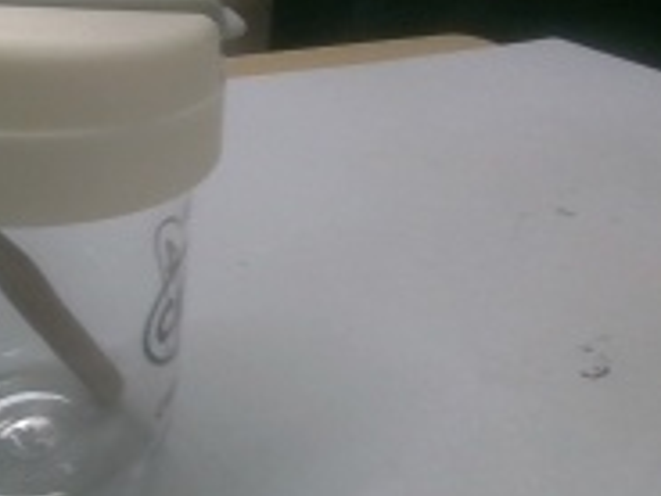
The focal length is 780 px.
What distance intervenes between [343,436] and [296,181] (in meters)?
0.166

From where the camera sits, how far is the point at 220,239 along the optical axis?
1.013 feet

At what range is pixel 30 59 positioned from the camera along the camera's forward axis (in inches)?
4.53

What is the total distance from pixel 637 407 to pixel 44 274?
193 mm

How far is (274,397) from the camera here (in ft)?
0.759

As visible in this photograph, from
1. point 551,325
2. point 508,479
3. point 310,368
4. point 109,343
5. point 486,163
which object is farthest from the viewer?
point 486,163

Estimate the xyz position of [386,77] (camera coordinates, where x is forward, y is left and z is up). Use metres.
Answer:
(0.531, -0.036, 0.115)

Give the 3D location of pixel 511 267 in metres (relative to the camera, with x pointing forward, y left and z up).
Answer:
(0.321, -0.072, -0.008)

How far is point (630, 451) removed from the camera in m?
0.235

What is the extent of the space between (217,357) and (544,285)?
0.452ft

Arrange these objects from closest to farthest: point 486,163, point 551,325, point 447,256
point 551,325
point 447,256
point 486,163

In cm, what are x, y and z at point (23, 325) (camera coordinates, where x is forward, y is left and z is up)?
(14.0, 5.7, -1.4)

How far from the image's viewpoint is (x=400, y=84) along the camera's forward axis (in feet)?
1.702

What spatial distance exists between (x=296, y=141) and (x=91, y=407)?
264 mm

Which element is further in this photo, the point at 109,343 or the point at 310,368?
the point at 310,368

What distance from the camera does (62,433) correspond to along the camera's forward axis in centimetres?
16.1

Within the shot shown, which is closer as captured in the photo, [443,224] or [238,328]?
[238,328]

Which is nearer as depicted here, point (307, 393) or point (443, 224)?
point (307, 393)

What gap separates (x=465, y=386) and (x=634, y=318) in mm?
88

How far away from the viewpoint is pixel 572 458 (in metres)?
0.228

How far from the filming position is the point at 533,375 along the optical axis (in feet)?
0.849

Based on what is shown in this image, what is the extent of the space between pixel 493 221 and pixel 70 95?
0.263 meters

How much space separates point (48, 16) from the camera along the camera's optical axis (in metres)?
0.125
